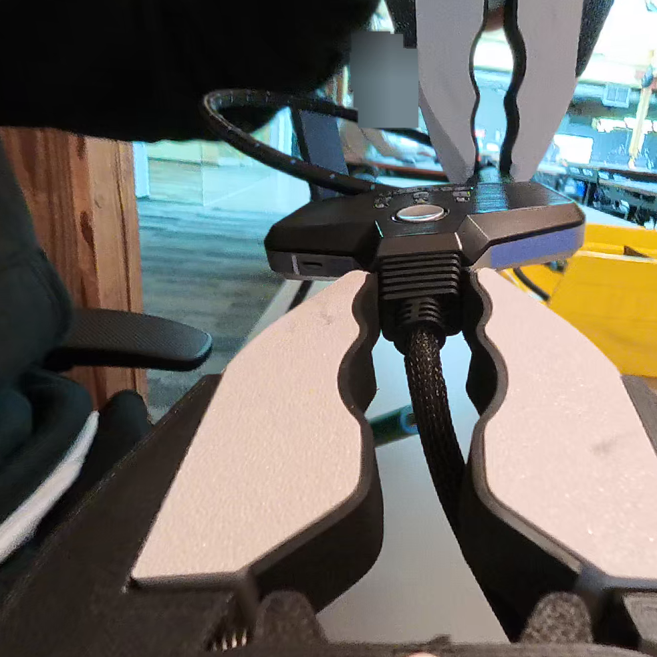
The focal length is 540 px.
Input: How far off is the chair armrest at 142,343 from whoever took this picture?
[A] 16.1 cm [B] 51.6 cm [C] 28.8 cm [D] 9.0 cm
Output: [B] 51.6 cm
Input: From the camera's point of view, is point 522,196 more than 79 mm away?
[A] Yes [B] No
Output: [A] Yes
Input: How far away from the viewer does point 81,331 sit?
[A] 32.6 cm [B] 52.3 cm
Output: [B] 52.3 cm
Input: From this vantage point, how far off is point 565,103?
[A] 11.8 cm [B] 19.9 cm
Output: [B] 19.9 cm
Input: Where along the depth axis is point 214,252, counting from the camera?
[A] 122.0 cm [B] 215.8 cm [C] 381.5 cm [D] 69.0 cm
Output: [C] 381.5 cm
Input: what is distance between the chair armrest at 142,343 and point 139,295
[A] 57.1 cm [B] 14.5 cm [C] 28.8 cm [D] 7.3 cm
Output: [A] 57.1 cm
